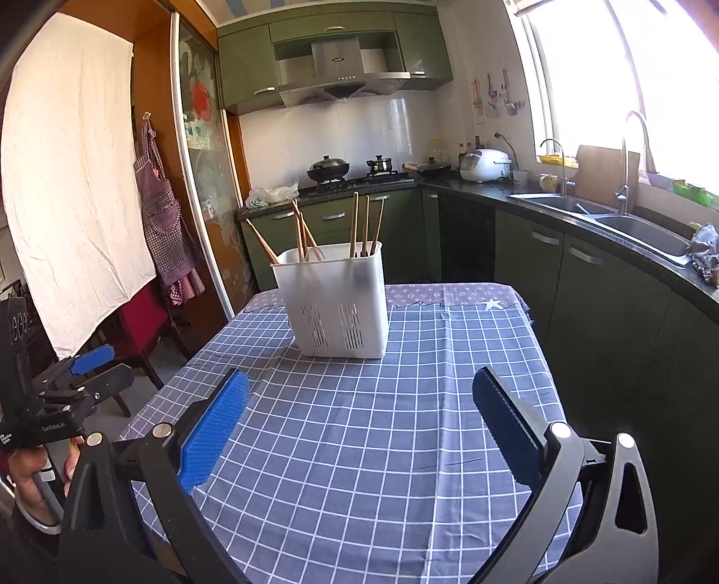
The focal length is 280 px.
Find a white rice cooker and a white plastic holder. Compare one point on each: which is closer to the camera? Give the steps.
White rice cooker: pixel (485, 165), depth ≈ 137.8 cm
White plastic holder: pixel (335, 301), depth ≈ 35.4 cm
Comparison: 35.4 < 137.8
Answer: white plastic holder
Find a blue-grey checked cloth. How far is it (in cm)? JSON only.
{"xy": [365, 471], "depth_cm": 23.9}
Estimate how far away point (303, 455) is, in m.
0.26
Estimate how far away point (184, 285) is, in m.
1.27
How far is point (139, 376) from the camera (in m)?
1.49
